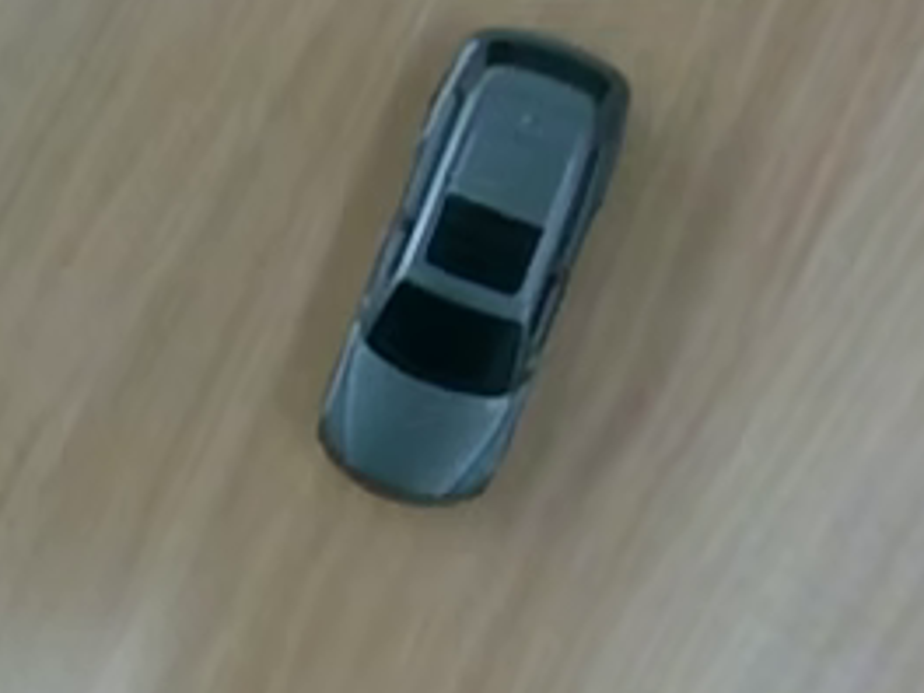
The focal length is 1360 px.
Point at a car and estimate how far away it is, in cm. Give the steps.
Position in the image: (428, 390)
Opposite edges: (389, 493), (557, 44)
Size in the image = √((557 - 389)² + (493 - 44)²) = 479 px
True size ≈ 6.6 cm
Depth = focal length · true size / size in the image = 1360 · 6.6 / 479 = 18.7 cm
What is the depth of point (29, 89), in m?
0.202
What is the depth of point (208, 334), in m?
0.205
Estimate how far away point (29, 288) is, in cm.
20.5
